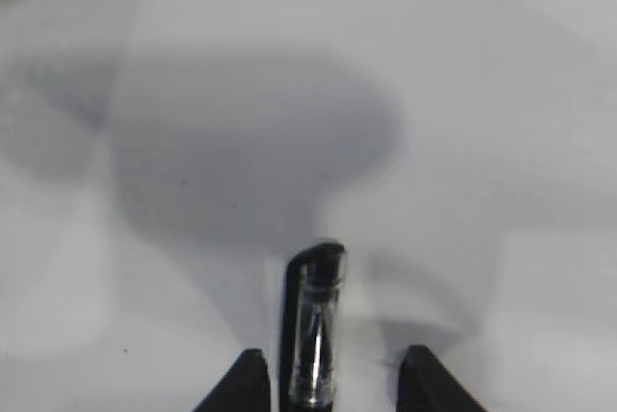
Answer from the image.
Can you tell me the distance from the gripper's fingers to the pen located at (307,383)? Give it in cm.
0.6 cm
